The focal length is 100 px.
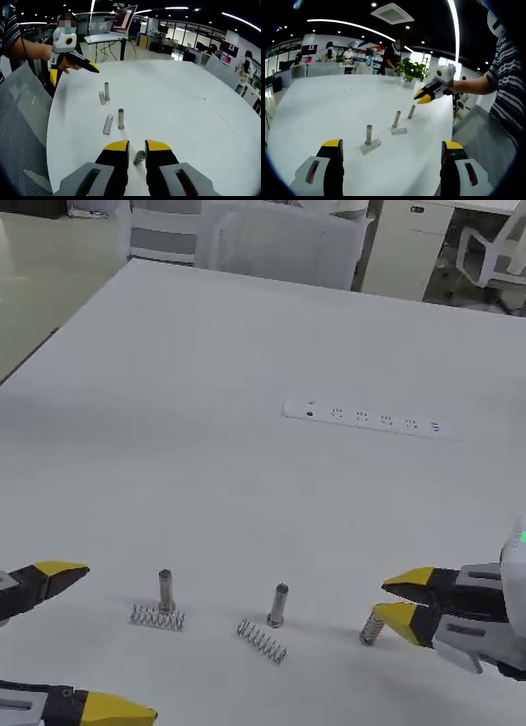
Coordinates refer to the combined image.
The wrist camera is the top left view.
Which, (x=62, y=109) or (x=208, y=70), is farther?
(x=208, y=70)

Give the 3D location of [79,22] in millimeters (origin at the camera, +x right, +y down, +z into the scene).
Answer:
(-2577, -3746, 3444)

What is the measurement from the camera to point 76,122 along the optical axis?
0.227 metres

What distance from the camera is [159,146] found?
0.287ft

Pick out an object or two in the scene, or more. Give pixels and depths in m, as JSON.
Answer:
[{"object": "spring", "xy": [139, 158], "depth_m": 0.133}]

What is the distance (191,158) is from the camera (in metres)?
0.165

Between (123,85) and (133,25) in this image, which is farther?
(133,25)

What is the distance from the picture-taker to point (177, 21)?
12.594 feet

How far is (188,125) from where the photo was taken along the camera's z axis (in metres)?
0.244

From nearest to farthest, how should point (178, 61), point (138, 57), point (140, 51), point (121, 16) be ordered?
point (121, 16)
point (178, 61)
point (138, 57)
point (140, 51)

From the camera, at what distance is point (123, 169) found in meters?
0.058

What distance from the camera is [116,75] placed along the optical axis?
444 mm

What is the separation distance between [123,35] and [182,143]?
0.661 metres

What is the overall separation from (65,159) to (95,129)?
4.19 inches

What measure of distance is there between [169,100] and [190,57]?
4307mm

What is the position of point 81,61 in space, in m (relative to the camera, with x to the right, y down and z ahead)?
(-0.166, -0.121, 0.289)

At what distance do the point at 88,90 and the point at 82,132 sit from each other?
0.582 feet

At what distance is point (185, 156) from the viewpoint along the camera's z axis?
6.76 inches
